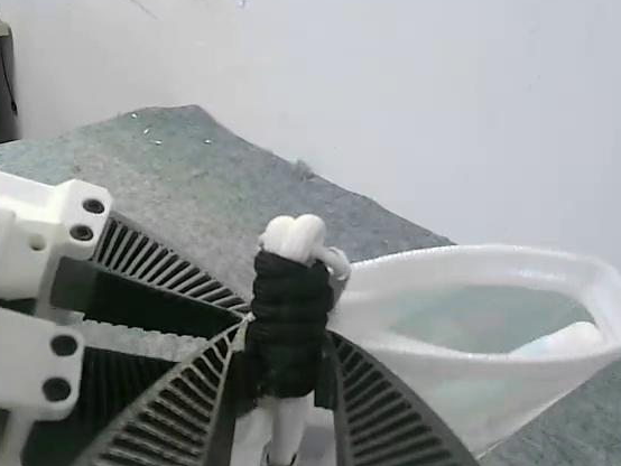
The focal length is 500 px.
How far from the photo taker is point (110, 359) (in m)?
0.134

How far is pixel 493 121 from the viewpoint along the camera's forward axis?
0.484 m

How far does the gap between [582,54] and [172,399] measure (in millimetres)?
454

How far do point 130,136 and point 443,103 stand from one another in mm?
363

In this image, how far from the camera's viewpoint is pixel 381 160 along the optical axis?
1.831ft

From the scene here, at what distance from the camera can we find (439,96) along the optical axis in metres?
0.517

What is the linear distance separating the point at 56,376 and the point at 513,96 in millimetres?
461

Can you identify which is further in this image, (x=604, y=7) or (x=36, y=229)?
(x=604, y=7)

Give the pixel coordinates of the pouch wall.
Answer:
(564, 341)

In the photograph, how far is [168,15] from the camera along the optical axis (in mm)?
765

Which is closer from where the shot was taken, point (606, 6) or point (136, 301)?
point (136, 301)

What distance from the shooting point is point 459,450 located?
8.3 centimetres

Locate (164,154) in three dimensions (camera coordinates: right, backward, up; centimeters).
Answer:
(-16.7, -58.2, 9.1)

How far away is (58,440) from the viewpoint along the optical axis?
0.115 metres

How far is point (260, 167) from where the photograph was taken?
58.1 centimetres

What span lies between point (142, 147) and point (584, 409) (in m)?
0.505

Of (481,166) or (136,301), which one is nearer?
(136,301)

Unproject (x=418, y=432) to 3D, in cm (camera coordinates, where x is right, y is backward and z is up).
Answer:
(1.9, -8.8, -3.5)
